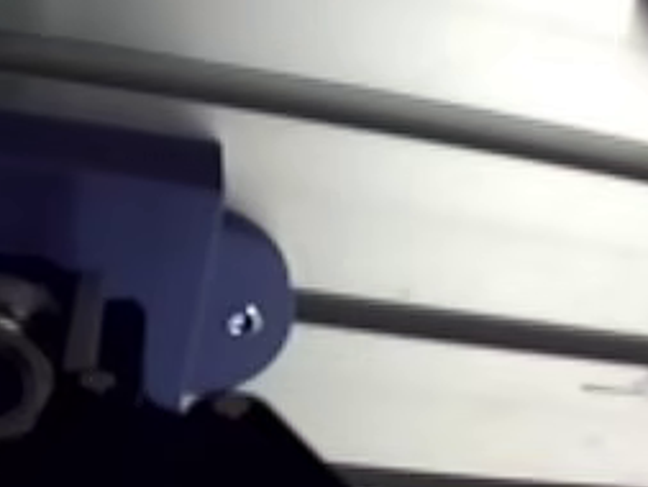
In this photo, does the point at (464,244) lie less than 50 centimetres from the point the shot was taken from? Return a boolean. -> true
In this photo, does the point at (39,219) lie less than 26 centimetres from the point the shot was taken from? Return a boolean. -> true
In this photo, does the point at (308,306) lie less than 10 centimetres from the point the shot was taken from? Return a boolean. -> false
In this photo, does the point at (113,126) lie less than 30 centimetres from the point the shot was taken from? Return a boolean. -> true
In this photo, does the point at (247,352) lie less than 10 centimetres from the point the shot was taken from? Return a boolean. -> false
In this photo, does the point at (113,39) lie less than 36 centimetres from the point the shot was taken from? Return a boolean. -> true
